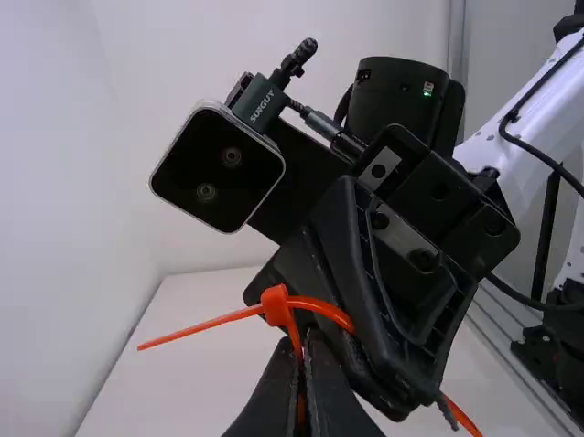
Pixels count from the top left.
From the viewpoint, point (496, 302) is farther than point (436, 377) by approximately 58.6 cm.
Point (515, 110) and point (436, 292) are 23.1 cm apart.
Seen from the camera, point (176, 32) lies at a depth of 78.1 cm.
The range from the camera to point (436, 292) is 12.3 cm.
